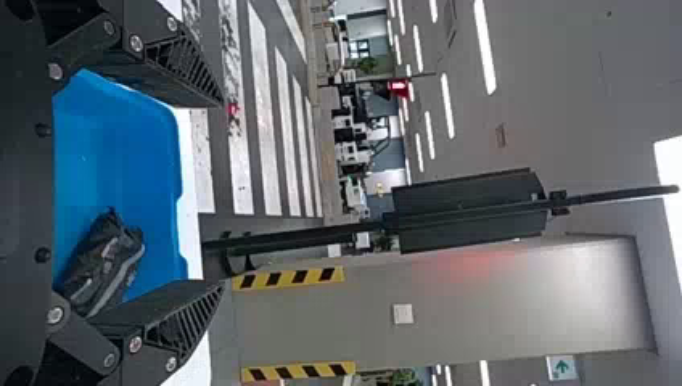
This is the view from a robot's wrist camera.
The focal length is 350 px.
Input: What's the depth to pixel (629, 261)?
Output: 223 cm.
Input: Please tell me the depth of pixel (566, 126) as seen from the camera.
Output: 290 cm.
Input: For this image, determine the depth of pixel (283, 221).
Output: 404 cm.
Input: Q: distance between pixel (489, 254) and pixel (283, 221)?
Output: 240 cm.
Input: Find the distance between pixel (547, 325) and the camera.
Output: 224 cm.
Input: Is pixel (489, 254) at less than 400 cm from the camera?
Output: Yes.
